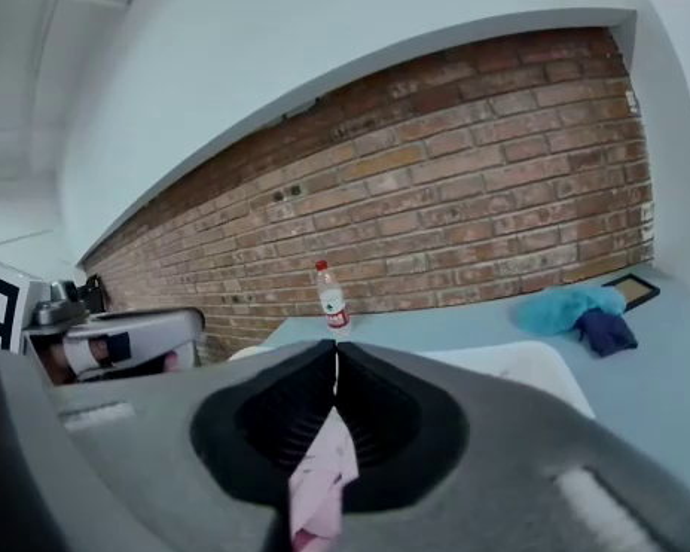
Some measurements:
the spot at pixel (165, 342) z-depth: 5.7 inches.
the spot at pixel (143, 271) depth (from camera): 49.4 inches.
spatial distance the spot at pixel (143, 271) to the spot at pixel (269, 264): 48.0 inches.
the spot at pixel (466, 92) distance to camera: 15.7 inches.
